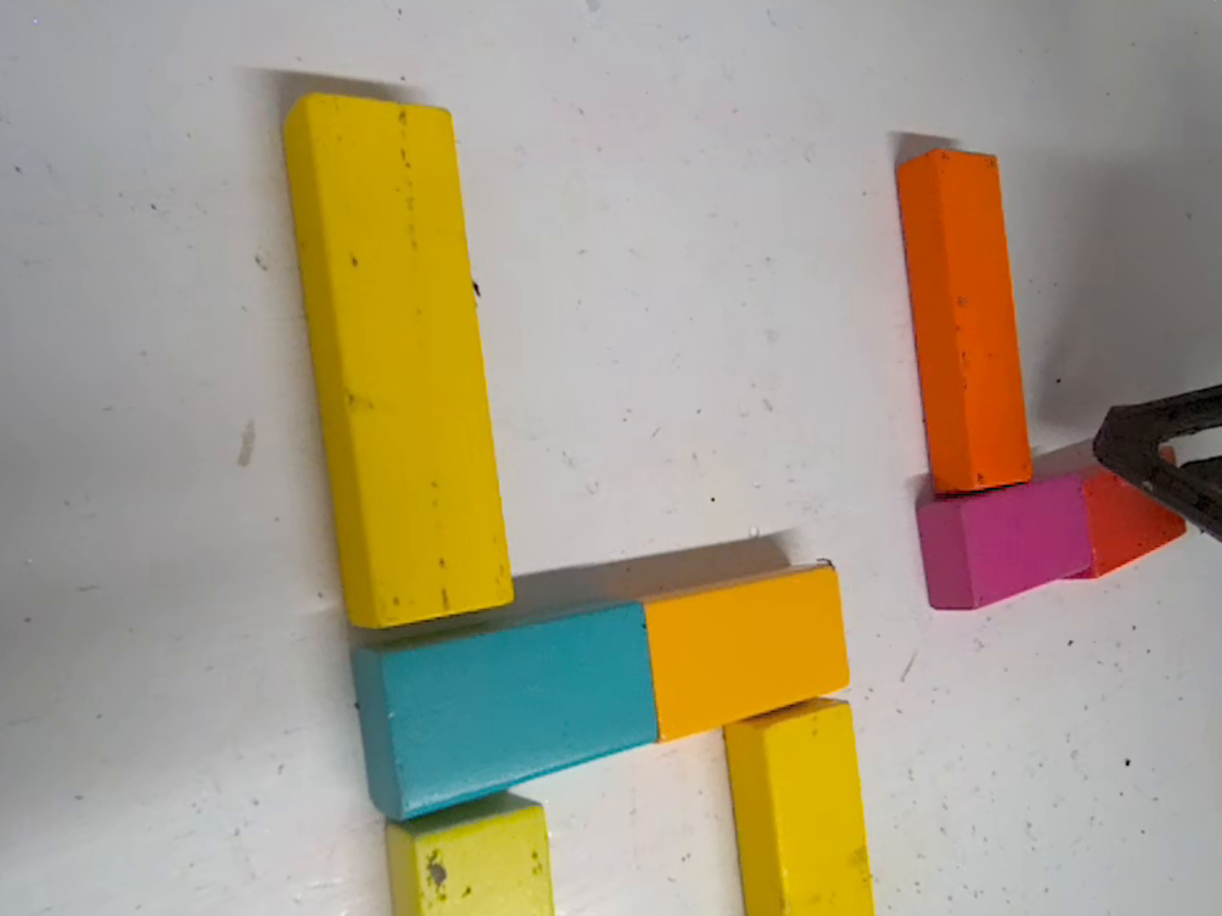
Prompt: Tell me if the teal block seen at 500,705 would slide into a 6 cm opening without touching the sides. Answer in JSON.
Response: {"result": true}

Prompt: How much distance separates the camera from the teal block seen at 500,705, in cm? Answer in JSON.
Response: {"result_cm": 18.6}

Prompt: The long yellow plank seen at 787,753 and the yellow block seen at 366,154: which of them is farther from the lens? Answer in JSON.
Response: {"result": "long yellow plank"}

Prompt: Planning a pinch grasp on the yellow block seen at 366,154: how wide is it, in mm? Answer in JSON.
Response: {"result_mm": 31}

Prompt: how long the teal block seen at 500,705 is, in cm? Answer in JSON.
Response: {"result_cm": 6.1}

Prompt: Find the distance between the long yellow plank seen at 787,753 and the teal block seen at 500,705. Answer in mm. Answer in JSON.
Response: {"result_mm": 78}

